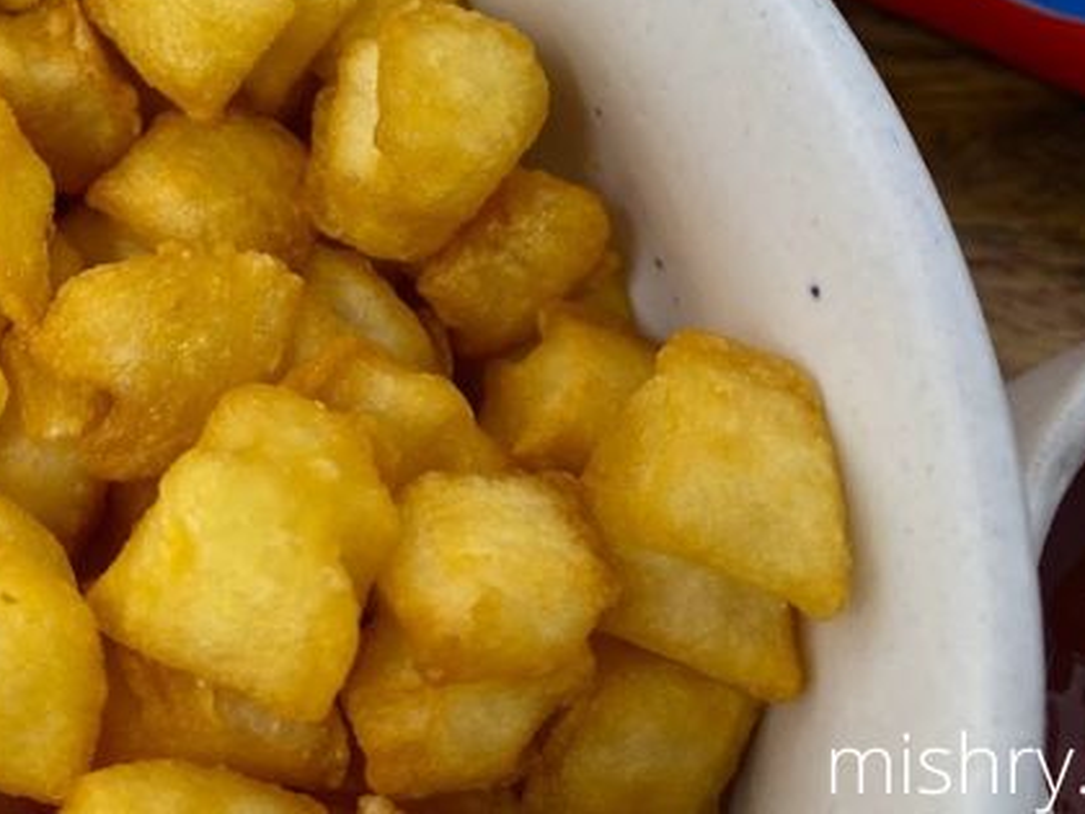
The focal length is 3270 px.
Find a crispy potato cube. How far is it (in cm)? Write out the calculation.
Position in the image: (257, 556)
Endpoints: (207, 678), (316, 404)
Size in pixels = sqrt((316 - 207)^2 + (678 - 404)^2) = 295 px
Physical size ≈ 2.5 cm
Distance from the camera = focal length * physical size / size in pixels = 3270 * 2.5 / 295 = 27.7 cm
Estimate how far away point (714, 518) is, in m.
0.28
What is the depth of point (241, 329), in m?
0.29
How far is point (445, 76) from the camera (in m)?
0.30
